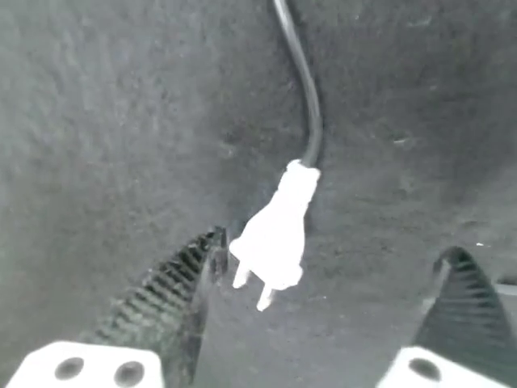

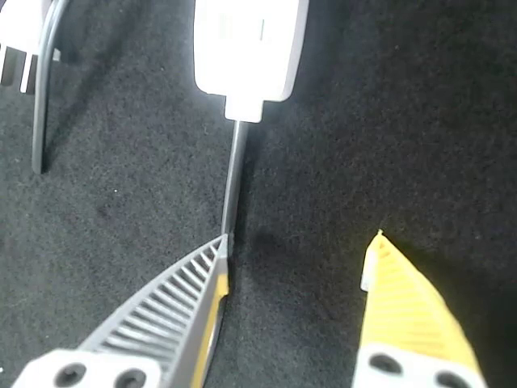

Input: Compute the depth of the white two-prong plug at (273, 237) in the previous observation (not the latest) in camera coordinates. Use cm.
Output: 13.0
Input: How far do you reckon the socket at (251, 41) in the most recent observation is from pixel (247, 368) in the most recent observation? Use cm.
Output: 11.3
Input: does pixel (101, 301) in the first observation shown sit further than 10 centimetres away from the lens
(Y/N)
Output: Y
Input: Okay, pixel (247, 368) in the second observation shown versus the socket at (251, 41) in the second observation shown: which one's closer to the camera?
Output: socket at (251, 41) in the second observation shown
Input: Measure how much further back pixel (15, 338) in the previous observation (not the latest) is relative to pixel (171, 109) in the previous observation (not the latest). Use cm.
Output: 6.1
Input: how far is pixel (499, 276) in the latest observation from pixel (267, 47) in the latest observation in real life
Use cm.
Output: 9.6
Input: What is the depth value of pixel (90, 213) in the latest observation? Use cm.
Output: 14.8
